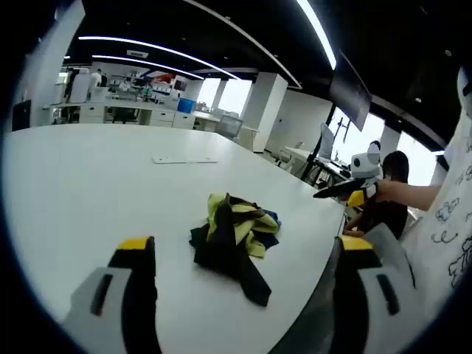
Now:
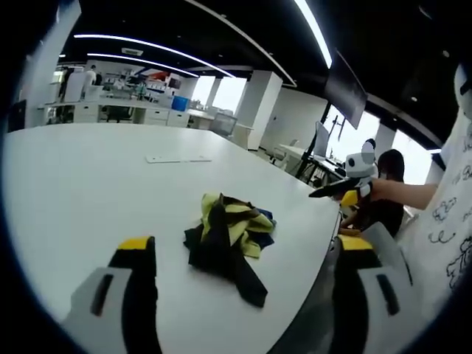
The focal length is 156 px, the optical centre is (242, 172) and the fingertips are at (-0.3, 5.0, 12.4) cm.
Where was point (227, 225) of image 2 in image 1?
[233, 225]
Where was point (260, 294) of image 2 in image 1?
[264, 293]
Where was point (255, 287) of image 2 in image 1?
[259, 286]
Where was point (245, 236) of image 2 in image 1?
[250, 236]
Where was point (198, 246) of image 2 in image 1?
[203, 245]
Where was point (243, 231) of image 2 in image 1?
[249, 231]
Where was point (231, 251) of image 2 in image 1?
[236, 250]
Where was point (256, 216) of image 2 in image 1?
[261, 216]
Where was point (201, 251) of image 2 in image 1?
[207, 250]
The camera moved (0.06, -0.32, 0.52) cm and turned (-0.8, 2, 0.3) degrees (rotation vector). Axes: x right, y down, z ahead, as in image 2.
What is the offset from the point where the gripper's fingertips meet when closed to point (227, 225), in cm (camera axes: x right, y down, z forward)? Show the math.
In image 1: (233, 225)
Lens distortion: small
Corrected for the turn = (233, 225) rotated by (0.8, -2, -0.3) degrees = (228, 223)
Disparity in y = 223 - 225 = -2 px, too small to triangulate
Depth: about 24.4 cm
Right of the camera: about -2.5 cm
Down from the camera: about 8.8 cm
Offset = (right, down, depth) - fingertips = (-2.5, 8.8, 24.4) - (-0.3, 5.0, 12.4) = (-2.2, 3.8, 12.0) cm
Between the fingers? no
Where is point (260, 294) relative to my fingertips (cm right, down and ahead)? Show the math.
In image 1: (264, 293)
Lens distortion: too large to triangulate
Depth: about 19.5 cm
Right of the camera: about 2.9 cm
Down from the camera: about 20.0 cm
Offset = (right, down, depth) - fingertips = (2.9, 20.0, 19.5) - (-0.3, 5.0, 12.4) = (3.2, 15.0, 7.1) cm
Between the fingers? no
